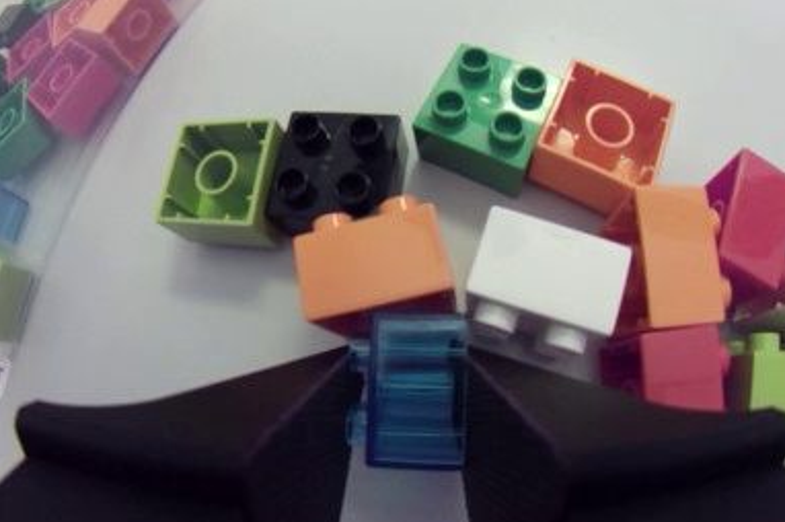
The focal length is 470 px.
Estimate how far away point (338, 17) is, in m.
0.160
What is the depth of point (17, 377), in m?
0.132
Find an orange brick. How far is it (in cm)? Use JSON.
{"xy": [372, 264], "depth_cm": 9.6}
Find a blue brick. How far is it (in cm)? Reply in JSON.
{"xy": [414, 379], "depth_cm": 8.6}
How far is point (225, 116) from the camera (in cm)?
15.2
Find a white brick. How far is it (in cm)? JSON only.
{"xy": [547, 276], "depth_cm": 9.0}
